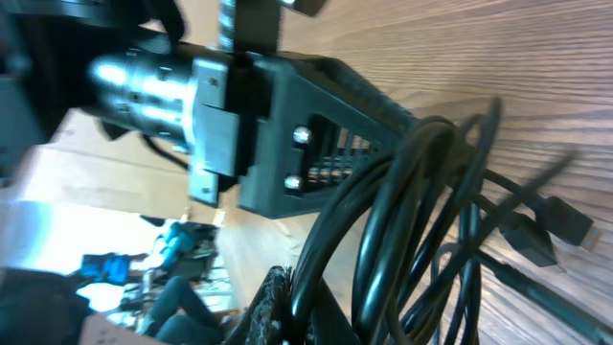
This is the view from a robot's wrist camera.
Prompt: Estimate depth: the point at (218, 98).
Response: 11.2 centimetres

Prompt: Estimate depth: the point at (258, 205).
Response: 13.2 centimetres

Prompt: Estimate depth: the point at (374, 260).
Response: 8.3 centimetres

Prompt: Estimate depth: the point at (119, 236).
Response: 269.8 centimetres

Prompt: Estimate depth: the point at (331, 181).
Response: 13.7 centimetres

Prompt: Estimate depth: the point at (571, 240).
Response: 21.0 centimetres

